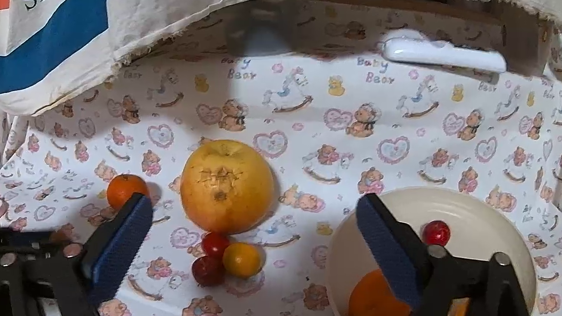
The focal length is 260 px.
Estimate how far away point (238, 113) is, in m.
0.271
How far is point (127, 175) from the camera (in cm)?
26.3
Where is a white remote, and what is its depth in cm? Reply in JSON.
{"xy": [444, 54], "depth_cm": 19.7}
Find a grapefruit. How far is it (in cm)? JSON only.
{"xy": [226, 186], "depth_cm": 20.5}
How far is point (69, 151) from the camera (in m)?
0.342
